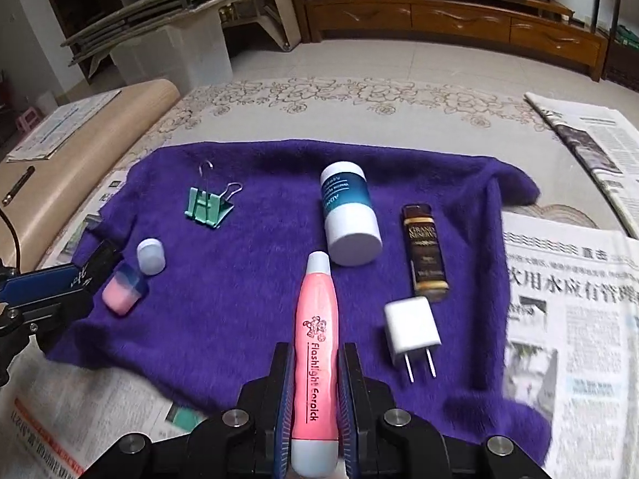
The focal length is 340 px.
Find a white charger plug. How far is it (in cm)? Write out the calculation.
Pixel: (410, 327)
Opposite edges: (388, 345), (439, 334)
Size in the image = sqrt((439 - 388)**2 + (345 - 334)**2) = 52 px
Real size ~ 2.8 cm
Distance = focal length * real size / size in the image = 340 * 2.8 / 52 = 18.3 cm
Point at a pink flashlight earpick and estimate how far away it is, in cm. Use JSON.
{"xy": [317, 327], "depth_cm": 12.2}
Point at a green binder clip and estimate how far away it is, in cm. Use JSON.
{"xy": [211, 206], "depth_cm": 27.3}
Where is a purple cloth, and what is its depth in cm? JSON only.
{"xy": [254, 201], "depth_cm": 28.8}
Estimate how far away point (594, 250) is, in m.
0.20
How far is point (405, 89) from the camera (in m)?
0.38
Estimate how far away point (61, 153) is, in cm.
38.4
